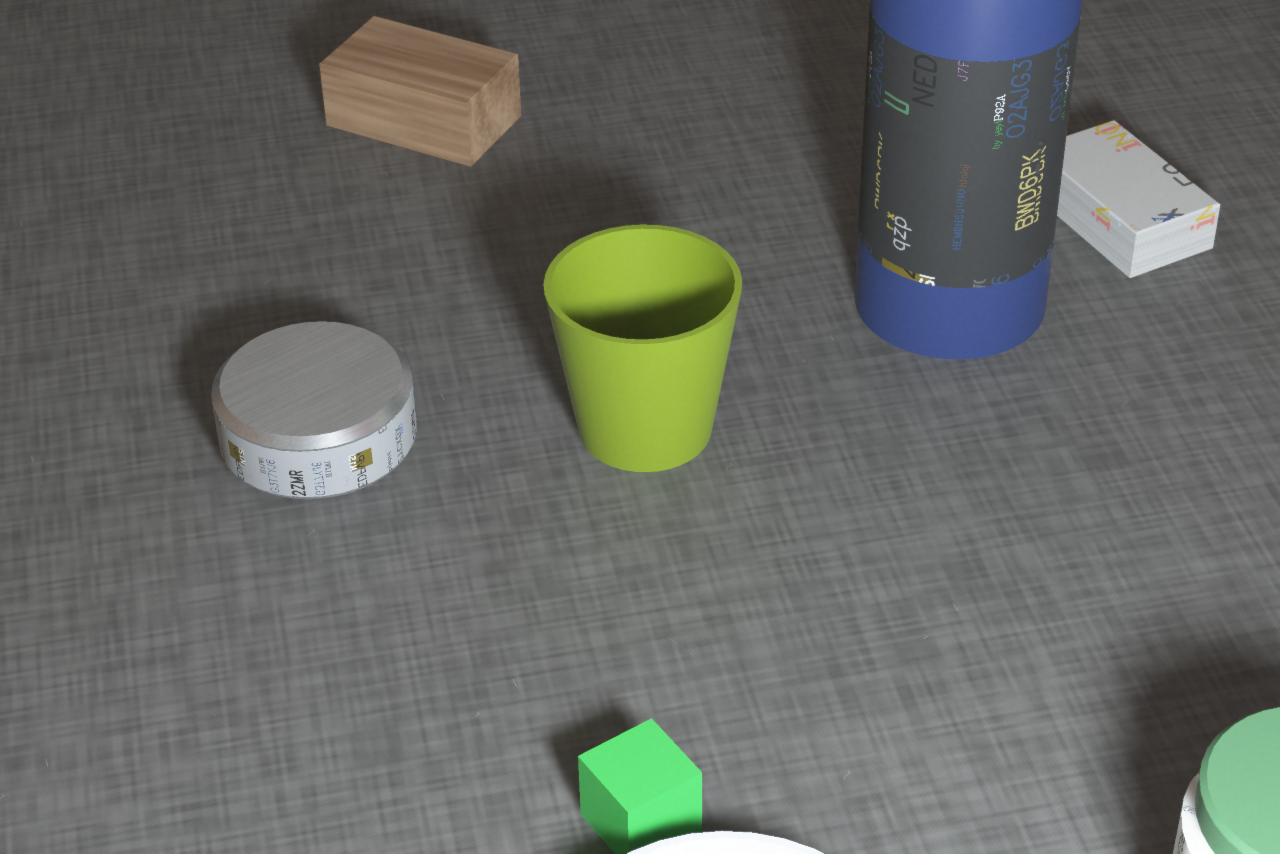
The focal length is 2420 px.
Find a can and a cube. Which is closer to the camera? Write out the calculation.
Can: at (314, 410), depth ≈ 101.0 cm
Cube: at (639, 789), depth ≈ 85.3 cm
Compare the depths: 85.3 < 101.0
Closer: cube
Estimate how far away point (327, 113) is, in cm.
123.2
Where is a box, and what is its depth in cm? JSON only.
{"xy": [1132, 201], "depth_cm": 113.0}
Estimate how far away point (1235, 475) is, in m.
1.023
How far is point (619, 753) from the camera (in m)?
0.866
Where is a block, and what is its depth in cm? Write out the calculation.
Pixel: (421, 90)
Endpoints: (320, 64), (519, 117)
Size in pixels = √((519 − 320)² + (117 − 64)²) = 206 px
Real size ≈ 10.3 cm
Depth = focal length × real size ÷ size in pixels = 2420 × 10.3 ÷ 206 = 121.0 cm
